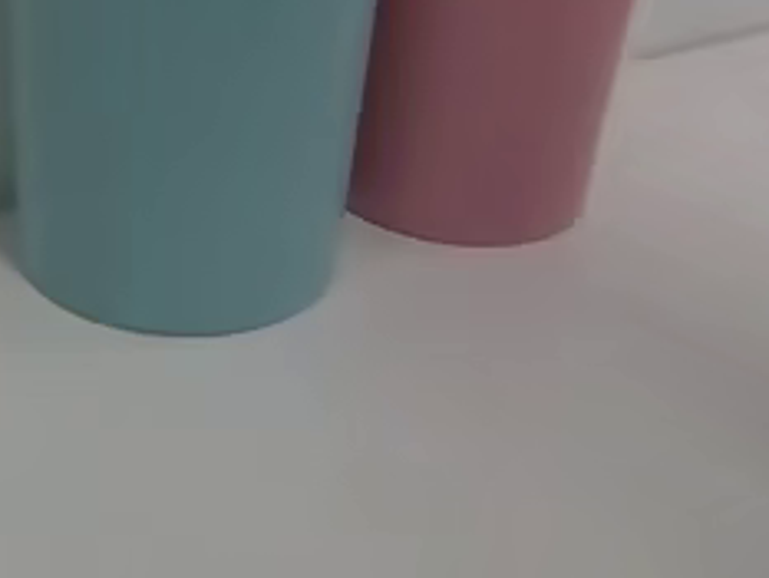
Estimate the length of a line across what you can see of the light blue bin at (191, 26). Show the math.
Real span ≈ 14.6 cm
Opposite edges: (11, 26), (371, 26)
Apparent span = 371 − 11 = 360 px
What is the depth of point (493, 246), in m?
0.66
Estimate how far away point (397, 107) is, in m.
0.63
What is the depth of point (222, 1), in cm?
48.3
